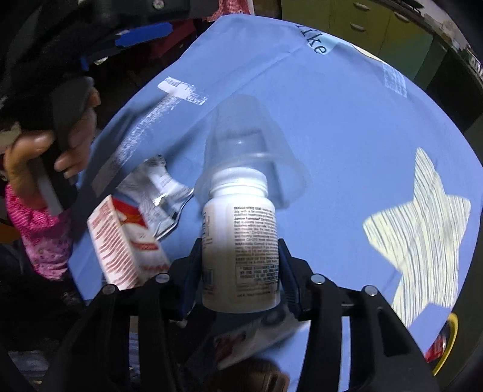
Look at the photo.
For the small red-and-white carton at [129, 255] to end up horizontally centred in the image, which way sideways does it need to move?
Answer: Right.
To put the small red-and-white carton at [129, 255] where the white bottle is, should it go right or left in the photo?
Answer: Right.
Is the white bottle thinner than 2.2 cm in width?
Answer: No.
